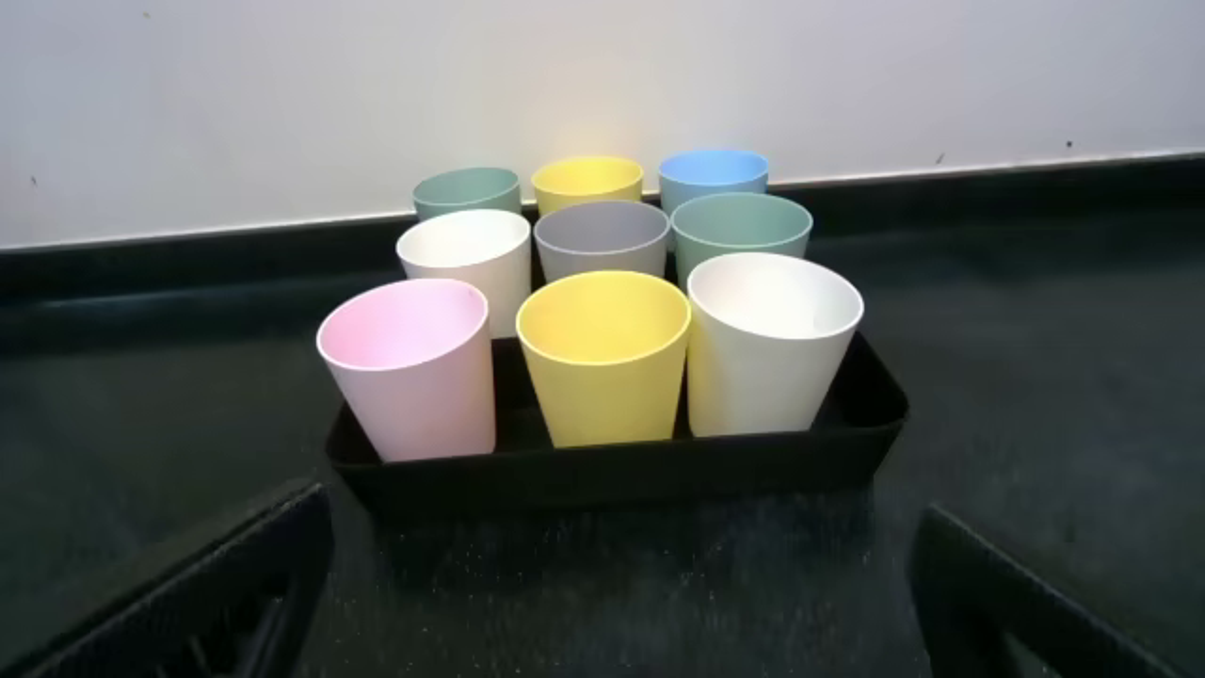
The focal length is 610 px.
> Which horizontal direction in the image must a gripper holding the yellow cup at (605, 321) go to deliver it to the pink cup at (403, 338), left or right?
Left.
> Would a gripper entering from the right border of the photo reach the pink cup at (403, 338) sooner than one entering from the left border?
No.
